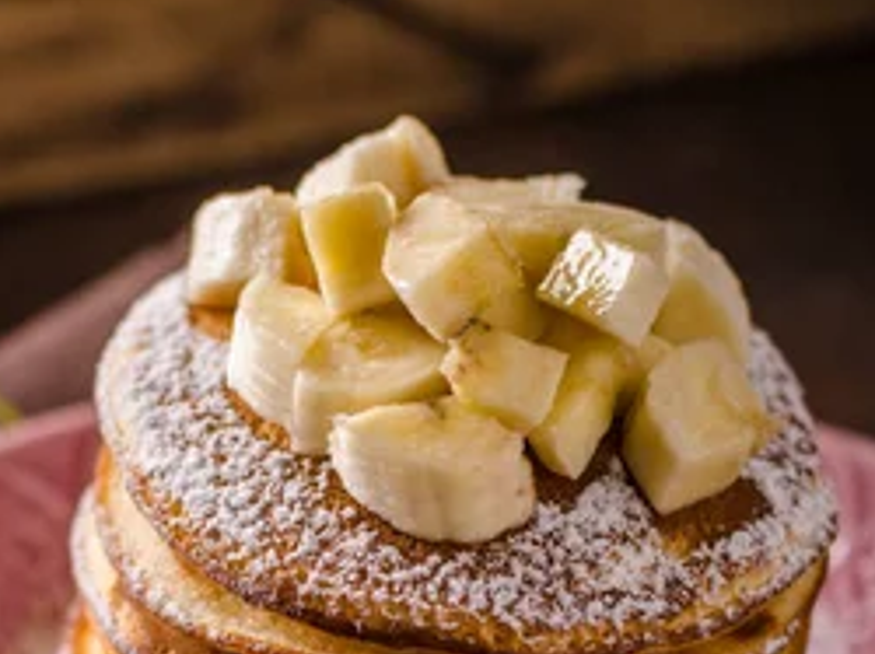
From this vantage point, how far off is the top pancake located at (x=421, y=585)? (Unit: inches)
19.3 in.
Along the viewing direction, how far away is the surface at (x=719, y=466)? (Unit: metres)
0.507 m.
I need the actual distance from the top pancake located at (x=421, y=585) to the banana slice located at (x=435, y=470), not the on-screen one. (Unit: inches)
0.6 in.
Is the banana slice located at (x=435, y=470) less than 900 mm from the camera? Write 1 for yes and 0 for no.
1
